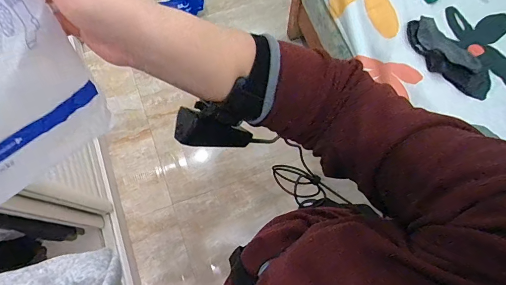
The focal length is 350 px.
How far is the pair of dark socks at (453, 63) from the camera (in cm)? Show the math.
Endpoints: (407, 24), (486, 94)
Real size ~ 27.9 cm
Size in pixels = sqrt((486 - 407)**2 + (94 - 24)**2) = 106 px
Depth = focal length * real size / size in pixels = 350 * 27.9 / 106 = 92.1 cm
